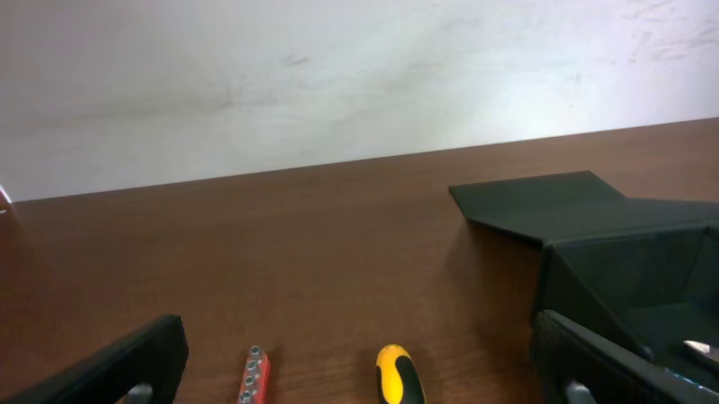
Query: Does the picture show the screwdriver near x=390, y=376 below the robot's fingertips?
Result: Yes.
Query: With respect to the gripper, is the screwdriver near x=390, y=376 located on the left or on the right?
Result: Aligning the TCP with the screwdriver near x=390, y=376 requires a shift to the right.
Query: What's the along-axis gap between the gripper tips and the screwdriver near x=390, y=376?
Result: In the gripper's forward direction, the gap from the tips to the screwdriver near x=390, y=376 measures 9.5cm.
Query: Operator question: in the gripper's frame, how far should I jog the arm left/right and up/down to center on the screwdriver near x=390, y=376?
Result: The sideways and vertical offset from the gripper's axis to the screwdriver near x=390, y=376 is 2.0cm to the right and 13.7cm down.
